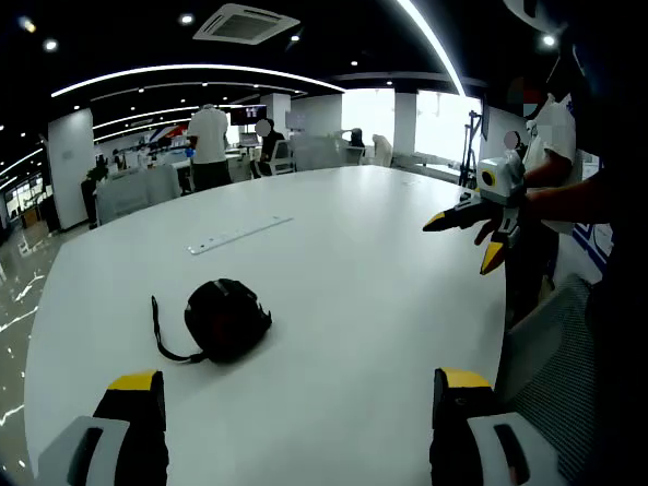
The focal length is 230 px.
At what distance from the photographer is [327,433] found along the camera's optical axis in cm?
16.3

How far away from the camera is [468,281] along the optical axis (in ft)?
1.321

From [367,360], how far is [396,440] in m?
0.105

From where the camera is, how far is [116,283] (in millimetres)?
324

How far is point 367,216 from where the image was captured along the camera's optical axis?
696mm

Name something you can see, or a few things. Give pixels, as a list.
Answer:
- glossy floor (0,311)
- air-conditioning vent (247,23)

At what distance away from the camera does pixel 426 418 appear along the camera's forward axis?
0.171 metres

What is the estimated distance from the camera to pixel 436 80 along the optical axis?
3.983 meters

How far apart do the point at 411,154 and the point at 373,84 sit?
2168 mm

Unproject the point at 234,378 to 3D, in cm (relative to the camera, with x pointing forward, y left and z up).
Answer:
(20.9, 9.7, -14.8)

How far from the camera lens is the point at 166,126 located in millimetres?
4911

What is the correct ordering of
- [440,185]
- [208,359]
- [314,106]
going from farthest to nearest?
1. [314,106]
2. [440,185]
3. [208,359]

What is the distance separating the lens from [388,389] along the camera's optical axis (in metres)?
0.209

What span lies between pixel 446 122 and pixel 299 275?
5.727 meters

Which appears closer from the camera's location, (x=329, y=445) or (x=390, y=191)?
(x=329, y=445)

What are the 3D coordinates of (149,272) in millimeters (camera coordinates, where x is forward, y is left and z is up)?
(370, 353, -54)

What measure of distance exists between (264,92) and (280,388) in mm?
7520

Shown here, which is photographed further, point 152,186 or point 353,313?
point 152,186
